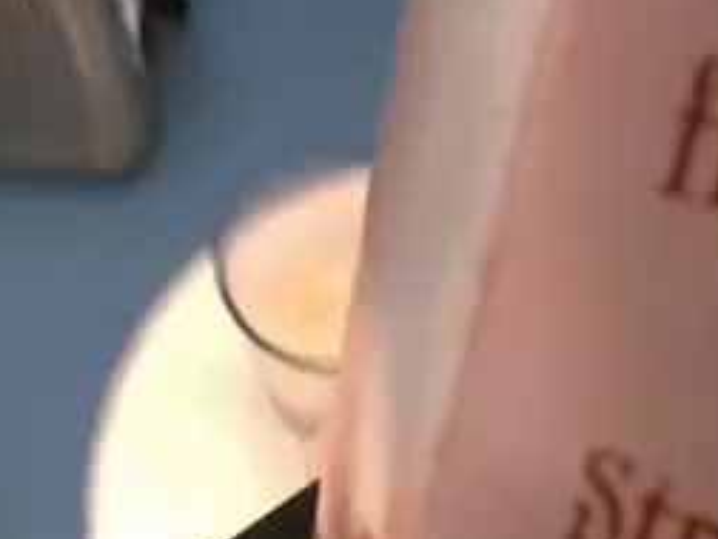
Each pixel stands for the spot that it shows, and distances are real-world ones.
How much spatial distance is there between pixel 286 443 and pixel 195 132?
0.600ft

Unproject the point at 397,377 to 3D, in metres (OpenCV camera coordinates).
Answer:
(0.003, 0.007, 0.062)

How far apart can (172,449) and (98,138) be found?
157 mm

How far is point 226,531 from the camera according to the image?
0.435 m

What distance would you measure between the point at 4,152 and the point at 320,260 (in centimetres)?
19.1

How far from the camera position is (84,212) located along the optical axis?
502mm

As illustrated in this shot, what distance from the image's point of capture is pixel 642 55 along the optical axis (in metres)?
0.048

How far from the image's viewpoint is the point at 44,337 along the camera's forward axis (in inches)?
18.59

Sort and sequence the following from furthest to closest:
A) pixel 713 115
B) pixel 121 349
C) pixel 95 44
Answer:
pixel 121 349
pixel 95 44
pixel 713 115

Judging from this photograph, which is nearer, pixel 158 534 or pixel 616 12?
pixel 616 12

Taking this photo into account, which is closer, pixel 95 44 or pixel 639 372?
pixel 639 372

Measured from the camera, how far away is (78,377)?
465 millimetres

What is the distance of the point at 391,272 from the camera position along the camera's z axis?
0.221ft

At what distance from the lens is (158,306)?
1.583 feet

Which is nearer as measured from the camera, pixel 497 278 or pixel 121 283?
pixel 497 278

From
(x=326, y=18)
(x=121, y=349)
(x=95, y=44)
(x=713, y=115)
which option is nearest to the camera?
(x=713, y=115)

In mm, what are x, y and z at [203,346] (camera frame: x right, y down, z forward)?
(-77, 40, 473)

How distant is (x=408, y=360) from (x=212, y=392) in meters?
0.414

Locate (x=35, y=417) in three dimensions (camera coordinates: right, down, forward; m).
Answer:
(-0.155, 0.072, 0.455)

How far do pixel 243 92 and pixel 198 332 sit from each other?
0.479ft

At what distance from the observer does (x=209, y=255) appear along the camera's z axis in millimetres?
497

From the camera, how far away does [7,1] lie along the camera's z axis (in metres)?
0.391

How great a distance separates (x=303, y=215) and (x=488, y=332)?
1.104 ft
